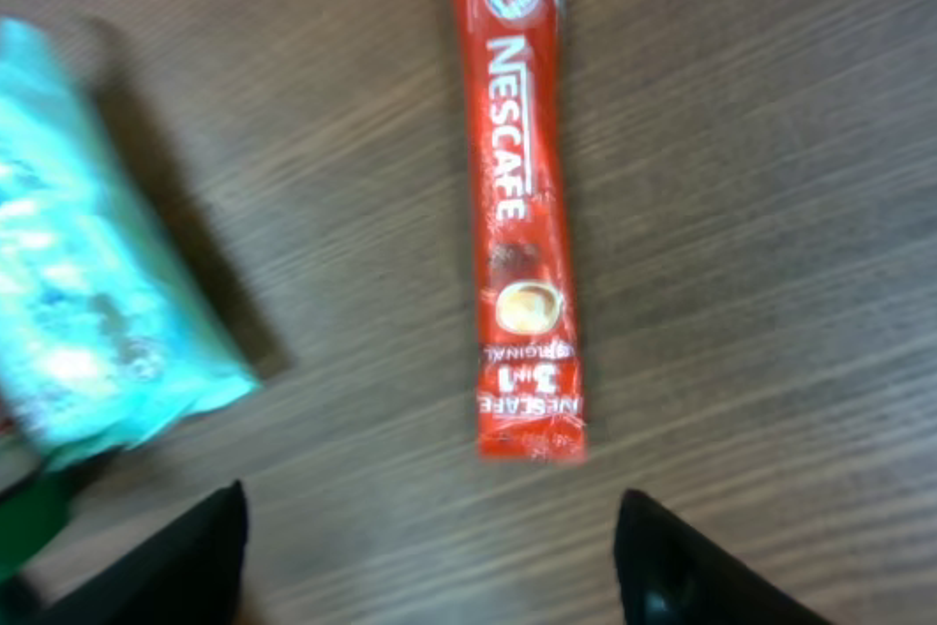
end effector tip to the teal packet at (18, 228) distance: 6.0 inches
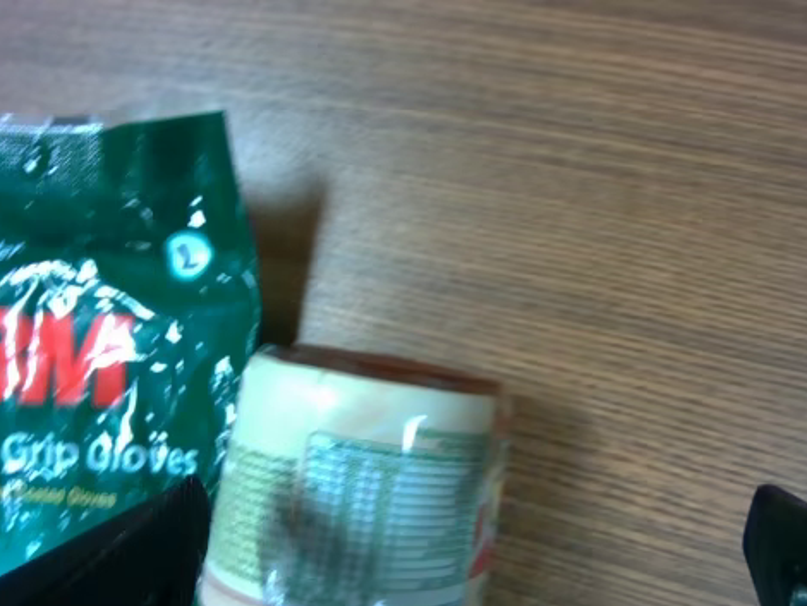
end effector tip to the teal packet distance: 5.9 inches
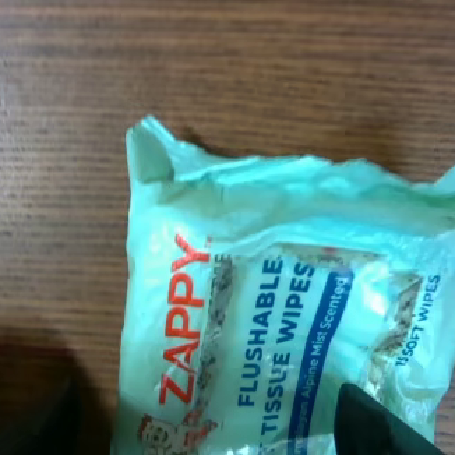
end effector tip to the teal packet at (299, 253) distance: 1.5 inches
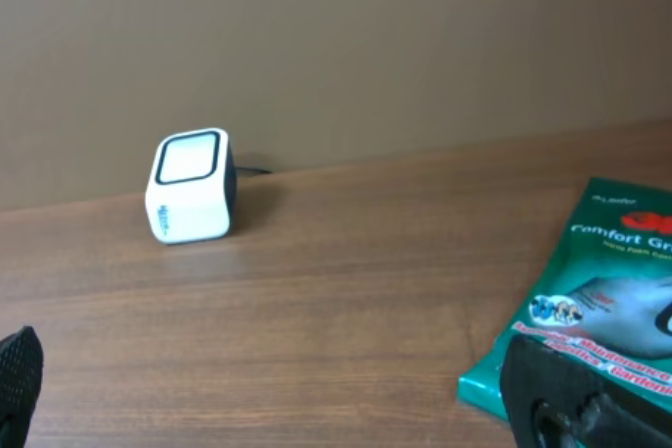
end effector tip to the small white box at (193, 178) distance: 17.1 inches
